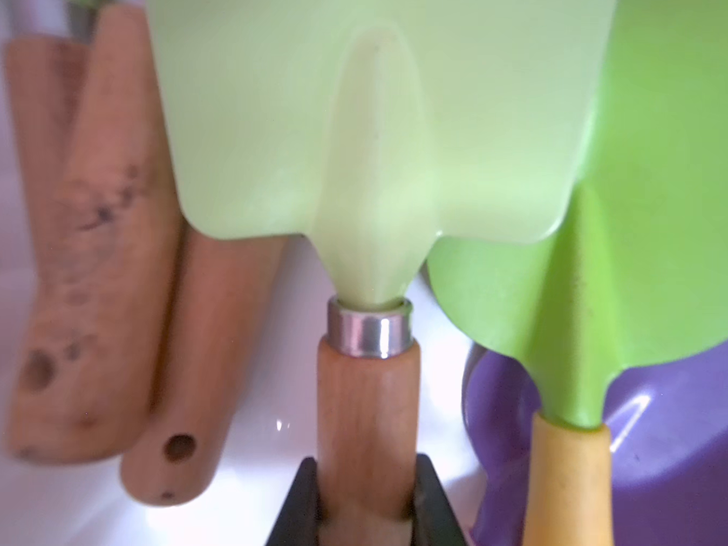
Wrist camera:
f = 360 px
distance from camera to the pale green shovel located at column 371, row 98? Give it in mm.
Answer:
60mm, roughly.
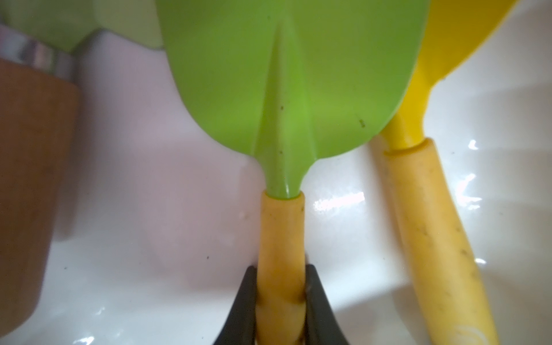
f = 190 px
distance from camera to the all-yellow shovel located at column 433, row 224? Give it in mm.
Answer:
69mm, roughly.
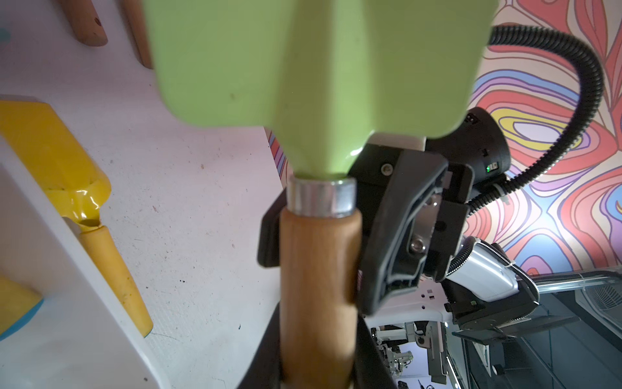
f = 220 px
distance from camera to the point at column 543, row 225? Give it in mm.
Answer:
625mm, roughly.
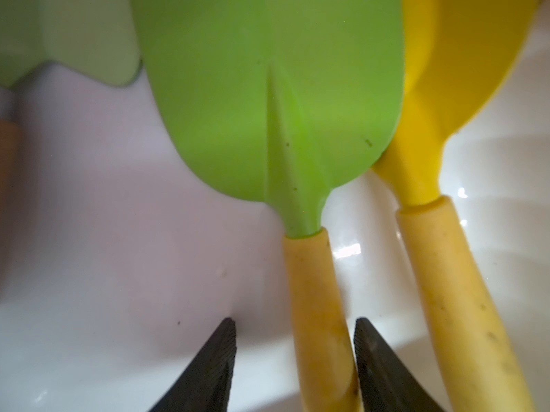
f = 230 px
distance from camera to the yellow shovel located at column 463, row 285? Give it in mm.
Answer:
62mm, roughly.
